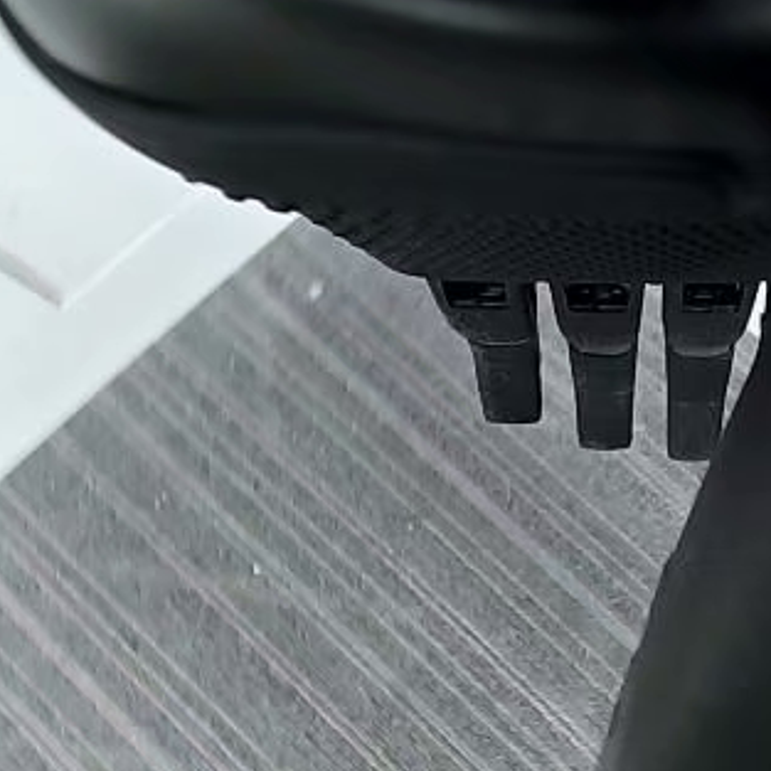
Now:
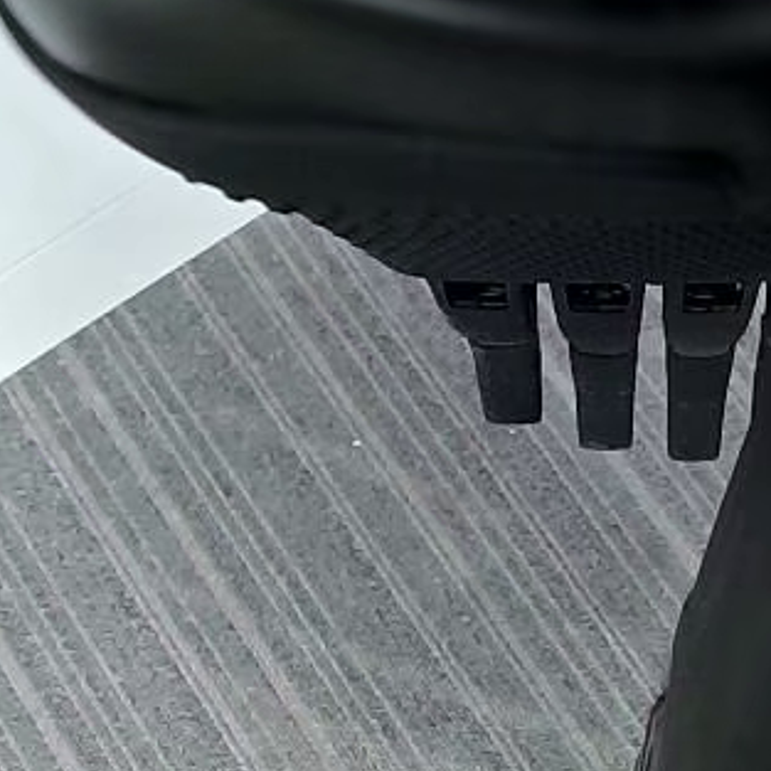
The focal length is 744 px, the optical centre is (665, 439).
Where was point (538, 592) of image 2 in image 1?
[465, 679]
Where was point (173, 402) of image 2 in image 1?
[65, 567]
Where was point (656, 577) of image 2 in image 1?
[579, 640]
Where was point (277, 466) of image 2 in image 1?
[181, 610]
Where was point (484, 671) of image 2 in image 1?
[425, 770]
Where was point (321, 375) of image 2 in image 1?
[210, 510]
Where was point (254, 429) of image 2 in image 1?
[152, 577]
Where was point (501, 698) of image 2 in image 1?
out of view
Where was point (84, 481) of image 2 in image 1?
out of view
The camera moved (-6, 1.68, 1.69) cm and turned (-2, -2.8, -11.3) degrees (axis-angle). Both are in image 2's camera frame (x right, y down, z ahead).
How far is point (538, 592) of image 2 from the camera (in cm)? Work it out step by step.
In image 1: (465, 679)
Lens distortion: small
Corrected for the turn = (465, 679) rotated by (2, 2.8, 11.3) degrees = (466, 609)
Disparity in x = 466 − 538 = -72 px
Pixels from centre = 466 − 665 = -199 px
Depth = (focal length × move right − pixels from centre × move ahead) ÷ disparity = (744 × (-6) − (-199) × 1.69) ÷ (-72) = (-4464 − (-336.31)) ÷ (-72) = -4127.69 ÷ (-72) = 57.3 cm
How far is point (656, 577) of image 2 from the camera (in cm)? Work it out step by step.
In image 1: (579, 640)
Lens distortion: small
Corrected for the turn = (579, 640) rotated by (2, 2.8, 11.3) degrees = (581, 595)
Disparity in x = 581 − 656 = -75 px
Pixels from centre = 581 − 665 = -84 px
Depth = (focal length × move right − pixels from centre × move ahead) ÷ disparity = (744 × (-6) − (-84) × 1.69) ÷ (-75) = (-4464 − (-141.96)) ÷ (-75) = -4322.04 ÷ (-75) = 57.6 cm
